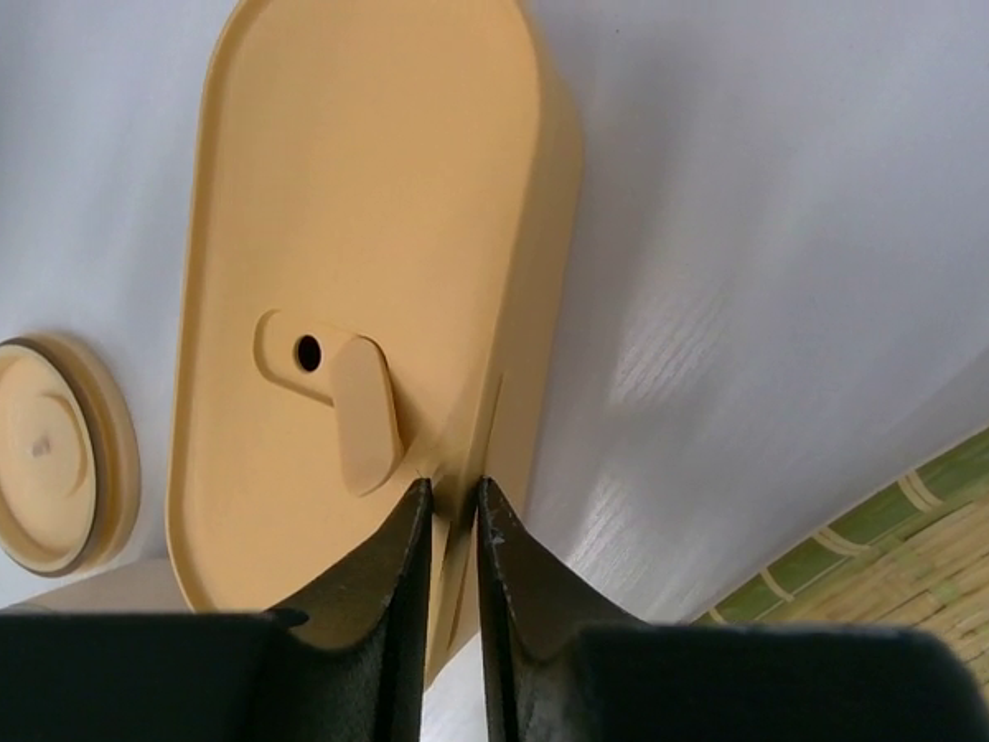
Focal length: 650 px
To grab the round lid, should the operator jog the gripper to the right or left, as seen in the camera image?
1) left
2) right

1)

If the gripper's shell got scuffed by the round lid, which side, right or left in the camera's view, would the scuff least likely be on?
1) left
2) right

2)

